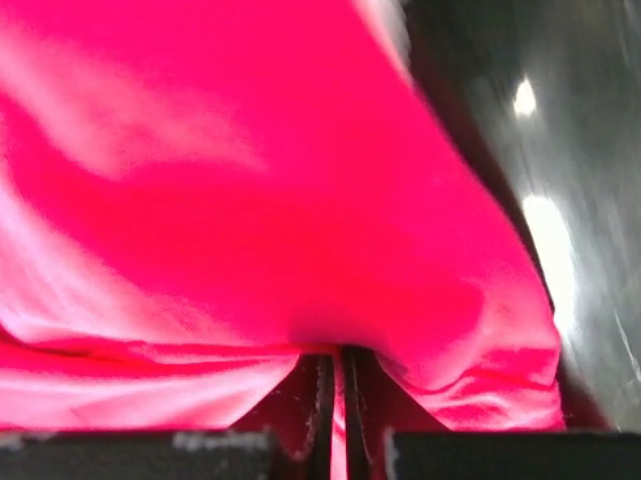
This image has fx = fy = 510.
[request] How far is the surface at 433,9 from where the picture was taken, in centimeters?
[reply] 7.9 cm
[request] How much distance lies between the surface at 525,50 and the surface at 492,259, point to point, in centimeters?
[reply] 4.6 cm
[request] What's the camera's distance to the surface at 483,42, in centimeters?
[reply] 8.1 cm
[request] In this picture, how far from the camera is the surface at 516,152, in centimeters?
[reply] 9.4 cm
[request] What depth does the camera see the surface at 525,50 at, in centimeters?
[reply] 8.0 cm
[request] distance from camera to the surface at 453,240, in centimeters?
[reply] 10.7 cm
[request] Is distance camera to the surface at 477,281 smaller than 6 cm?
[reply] no
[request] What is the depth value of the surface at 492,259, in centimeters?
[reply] 11.0 cm
